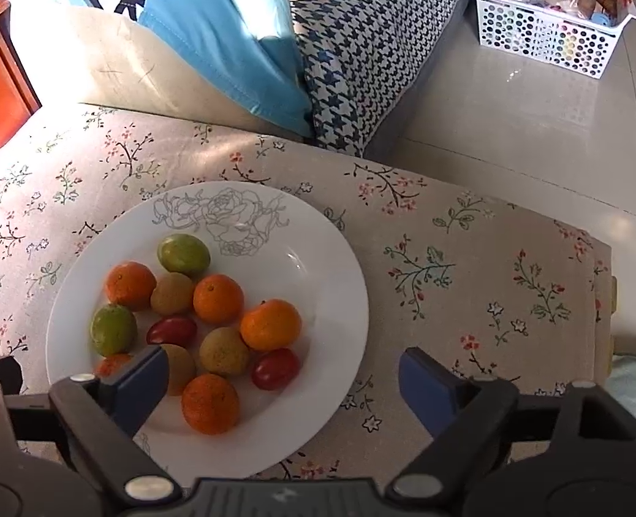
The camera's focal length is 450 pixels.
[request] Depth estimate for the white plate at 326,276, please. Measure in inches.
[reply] Estimated at 10.7 in.
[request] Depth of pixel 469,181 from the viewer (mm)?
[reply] It's 783 mm away.
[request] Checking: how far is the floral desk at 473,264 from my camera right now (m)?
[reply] The floral desk at 473,264 sits about 0.278 m away.
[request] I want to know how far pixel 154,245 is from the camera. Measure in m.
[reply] Looks like 0.297 m.
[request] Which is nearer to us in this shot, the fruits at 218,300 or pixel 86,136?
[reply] Going with the fruits at 218,300.
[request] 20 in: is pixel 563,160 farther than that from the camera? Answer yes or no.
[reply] yes
